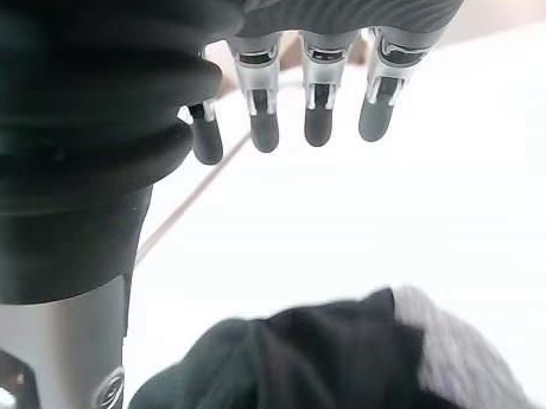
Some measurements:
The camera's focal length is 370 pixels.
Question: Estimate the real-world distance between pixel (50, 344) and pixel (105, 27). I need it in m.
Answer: Just about 0.055 m.

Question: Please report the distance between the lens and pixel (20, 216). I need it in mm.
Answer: Looks like 52 mm.

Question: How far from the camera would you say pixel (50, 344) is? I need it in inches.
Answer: It's 2.7 in away.

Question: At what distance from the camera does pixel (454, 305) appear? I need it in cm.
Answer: 22.6 cm from the camera.

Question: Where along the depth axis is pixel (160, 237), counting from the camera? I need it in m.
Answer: 0.724 m or so.

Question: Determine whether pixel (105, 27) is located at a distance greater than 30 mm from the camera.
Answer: yes

